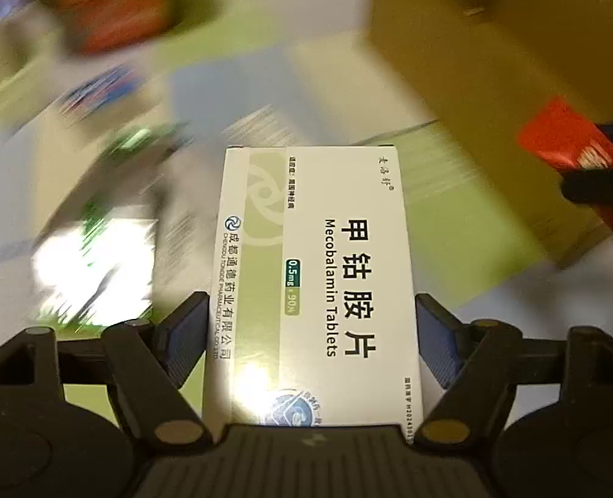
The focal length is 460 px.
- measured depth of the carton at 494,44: 29.5cm
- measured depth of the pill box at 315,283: 14.1cm
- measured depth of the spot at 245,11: 51.9cm
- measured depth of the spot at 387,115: 42.6cm
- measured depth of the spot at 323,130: 41.2cm
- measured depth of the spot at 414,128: 41.8cm
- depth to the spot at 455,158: 40.0cm
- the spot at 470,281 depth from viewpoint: 33.1cm
